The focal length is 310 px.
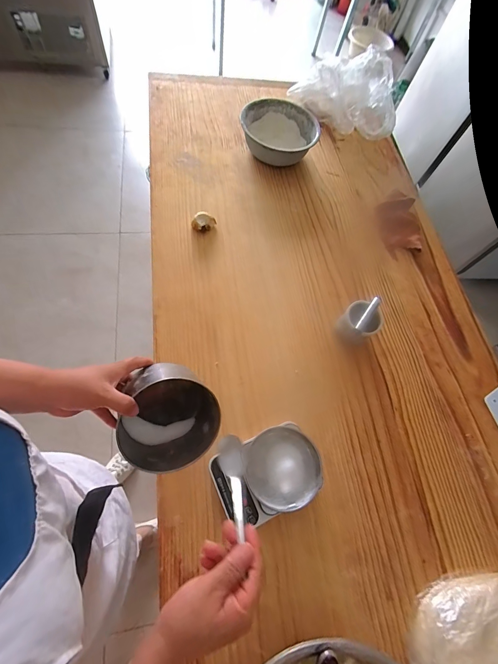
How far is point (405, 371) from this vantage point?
66.9 cm

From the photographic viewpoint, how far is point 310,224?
0.779 meters

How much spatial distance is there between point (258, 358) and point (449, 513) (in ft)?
1.489

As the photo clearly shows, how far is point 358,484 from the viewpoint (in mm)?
572

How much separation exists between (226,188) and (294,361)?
491mm

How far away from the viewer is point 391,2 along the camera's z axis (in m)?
1.875

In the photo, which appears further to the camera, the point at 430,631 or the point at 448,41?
the point at 448,41

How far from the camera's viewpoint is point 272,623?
0.475 meters

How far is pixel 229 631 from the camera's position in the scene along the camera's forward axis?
27.5 cm

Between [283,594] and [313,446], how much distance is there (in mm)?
235

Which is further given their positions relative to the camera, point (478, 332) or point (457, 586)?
point (478, 332)

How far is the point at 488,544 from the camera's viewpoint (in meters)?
0.549

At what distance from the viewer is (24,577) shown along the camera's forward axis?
0.190 metres

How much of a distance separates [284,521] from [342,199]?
2.526 ft

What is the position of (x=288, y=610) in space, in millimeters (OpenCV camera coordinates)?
(62, 442, 485)

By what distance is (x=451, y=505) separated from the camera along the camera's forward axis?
0.569 meters

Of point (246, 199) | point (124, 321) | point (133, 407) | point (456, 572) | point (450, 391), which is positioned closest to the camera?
point (133, 407)

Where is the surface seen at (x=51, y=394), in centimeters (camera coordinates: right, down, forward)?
(-20.7, 6.6, 32.1)

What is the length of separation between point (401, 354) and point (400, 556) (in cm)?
37.9

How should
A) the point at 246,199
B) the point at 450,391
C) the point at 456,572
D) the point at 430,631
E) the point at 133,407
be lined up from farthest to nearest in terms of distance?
1. the point at 246,199
2. the point at 450,391
3. the point at 456,572
4. the point at 430,631
5. the point at 133,407

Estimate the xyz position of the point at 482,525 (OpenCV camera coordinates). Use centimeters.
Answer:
(42.8, 35.4, 56.0)

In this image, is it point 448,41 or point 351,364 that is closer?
point 351,364

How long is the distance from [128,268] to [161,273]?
99.3 centimetres
